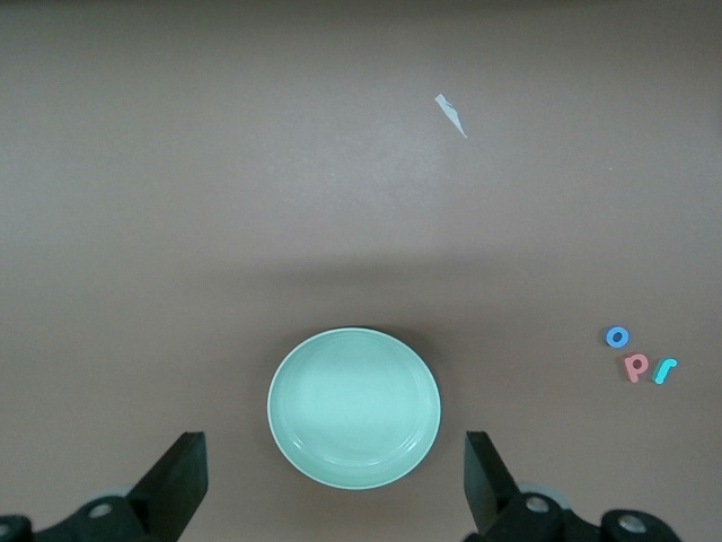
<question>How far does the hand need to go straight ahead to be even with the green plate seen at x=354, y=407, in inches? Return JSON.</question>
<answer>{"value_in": 13.5}</answer>
